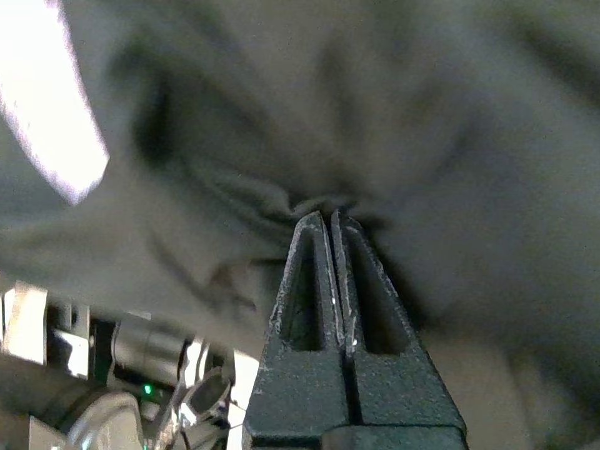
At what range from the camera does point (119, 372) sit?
1.976 feet

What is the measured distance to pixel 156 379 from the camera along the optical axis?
0.581 m

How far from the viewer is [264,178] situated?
0.130 metres

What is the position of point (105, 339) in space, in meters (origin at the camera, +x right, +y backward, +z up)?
(-0.292, -0.594, -0.171)

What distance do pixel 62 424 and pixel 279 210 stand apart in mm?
329

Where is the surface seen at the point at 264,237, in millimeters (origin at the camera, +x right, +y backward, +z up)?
(-12, -133, -4)

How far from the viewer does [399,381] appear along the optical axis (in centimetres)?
7.1

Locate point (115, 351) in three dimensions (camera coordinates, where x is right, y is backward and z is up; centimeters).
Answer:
(-27.5, -59.1, -18.8)

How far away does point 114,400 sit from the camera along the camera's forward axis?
0.378m

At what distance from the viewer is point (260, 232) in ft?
0.437

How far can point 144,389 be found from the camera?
0.595m

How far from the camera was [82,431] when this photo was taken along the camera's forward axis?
0.334 meters

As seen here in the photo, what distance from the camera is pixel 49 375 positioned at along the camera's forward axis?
38.2 cm
